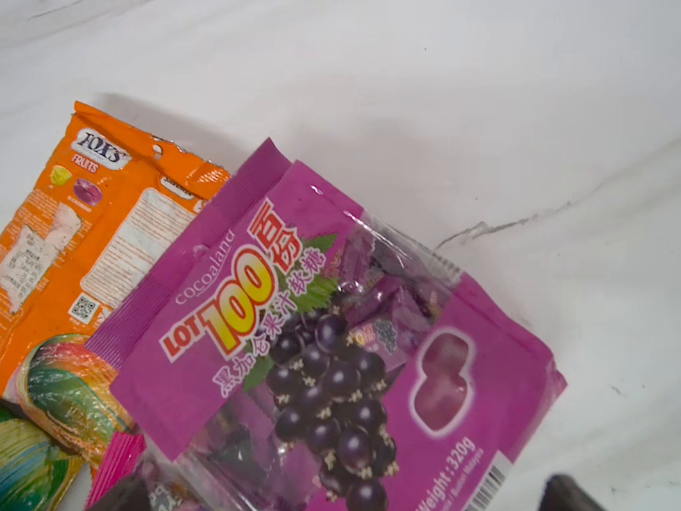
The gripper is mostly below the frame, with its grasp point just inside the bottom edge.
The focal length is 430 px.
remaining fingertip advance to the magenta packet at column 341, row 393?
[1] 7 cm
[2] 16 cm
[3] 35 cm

1

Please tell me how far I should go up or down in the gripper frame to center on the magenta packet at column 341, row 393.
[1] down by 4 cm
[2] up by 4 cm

1

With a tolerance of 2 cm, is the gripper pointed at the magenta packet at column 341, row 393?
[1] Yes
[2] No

2

